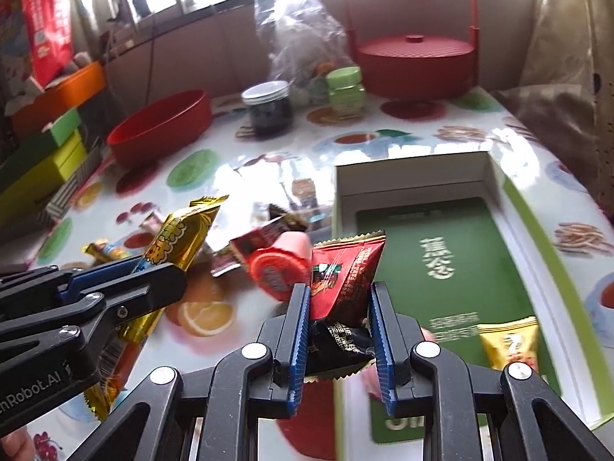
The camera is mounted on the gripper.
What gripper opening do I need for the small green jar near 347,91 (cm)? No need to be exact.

The estimated width of the small green jar near 347,91 is 5 centimetres.

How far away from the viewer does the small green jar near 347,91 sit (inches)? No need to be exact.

Relative to the camera, the small green jar near 347,91 sits at a depth of 16 inches.

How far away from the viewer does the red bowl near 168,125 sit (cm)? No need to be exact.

The range from the camera to the red bowl near 168,125 is 42 centimetres.

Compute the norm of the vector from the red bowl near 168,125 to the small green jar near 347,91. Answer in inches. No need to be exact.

distance from the red bowl near 168,125 to the small green jar near 347,91 is roughly 11 inches

